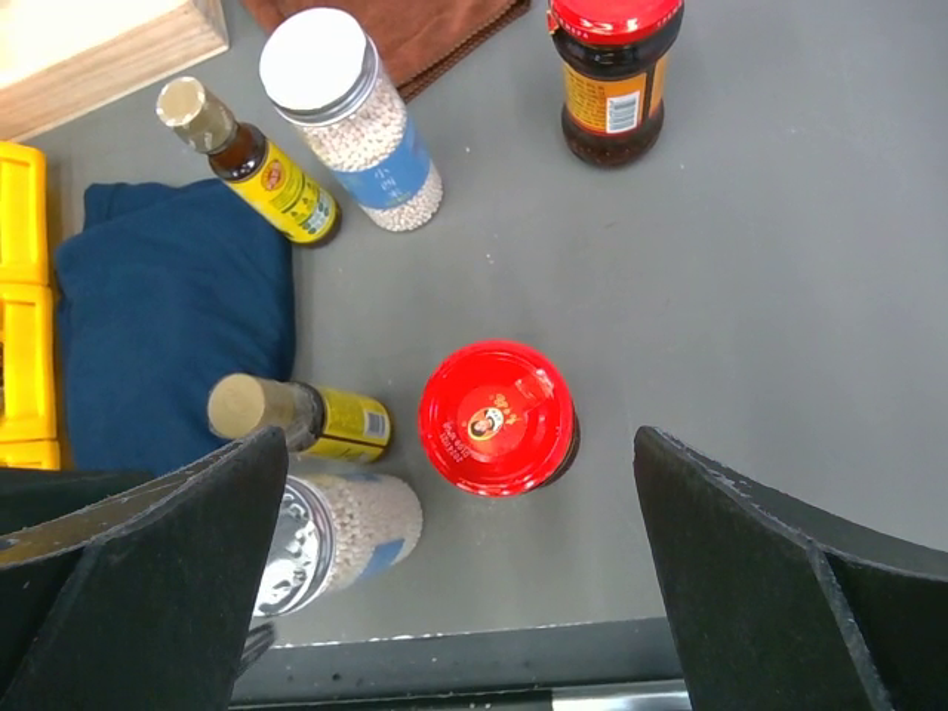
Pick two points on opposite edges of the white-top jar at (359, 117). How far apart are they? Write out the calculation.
Actual size ≈ 5.5 cm
Edges: (314, 152), (396, 90)
Size in pixels = √((396 − 314)² + (152 − 90)²) = 103 px
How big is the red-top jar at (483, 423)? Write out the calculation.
Actual size ≈ 6.5 cm
Edges: (422, 444), (570, 394)
Size in pixels = √((570 − 422)² + (444 − 394)²) = 156 px
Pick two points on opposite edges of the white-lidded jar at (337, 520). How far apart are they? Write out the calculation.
Actual size ≈ 5.5 cm
Edges: (337, 474), (337, 590)
Size in pixels = 590 − 474 = 116 px
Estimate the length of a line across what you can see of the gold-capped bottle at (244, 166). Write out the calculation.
Actual size ≈ 3.4 cm
Edges: (229, 184), (268, 140)
Size in pixels = √((268 − 229)² + (184 − 140)²) = 59 px
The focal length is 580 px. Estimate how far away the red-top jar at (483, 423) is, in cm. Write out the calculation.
Distance from the camera = focal length × actual size ÷ size in pixels = 580 × 6.5 ÷ 156 = 24.2 cm
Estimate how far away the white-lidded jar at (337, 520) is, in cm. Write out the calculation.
Distance from the camera = focal length × actual size ÷ size in pixels = 580 × 5.5 ÷ 116 = 27.5 cm
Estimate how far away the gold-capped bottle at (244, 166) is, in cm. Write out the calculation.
Distance from the camera = focal length × actual size ÷ size in pixels = 580 × 3.4 ÷ 59 = 33.4 cm
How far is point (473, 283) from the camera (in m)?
0.400
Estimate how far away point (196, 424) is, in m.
0.360
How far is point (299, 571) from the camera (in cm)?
23.3
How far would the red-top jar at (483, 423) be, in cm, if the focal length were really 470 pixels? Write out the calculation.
Distance from the camera = focal length × actual size ÷ size in pixels = 470 × 6.5 ÷ 156 = 19.6 cm
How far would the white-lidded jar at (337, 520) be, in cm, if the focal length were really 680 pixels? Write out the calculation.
Distance from the camera = focal length × actual size ÷ size in pixels = 680 × 5.5 ÷ 116 = 32.2 cm
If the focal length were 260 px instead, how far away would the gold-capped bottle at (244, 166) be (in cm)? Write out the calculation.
Distance from the camera = focal length × actual size ÷ size in pixels = 260 × 3.4 ÷ 59 = 15.0 cm
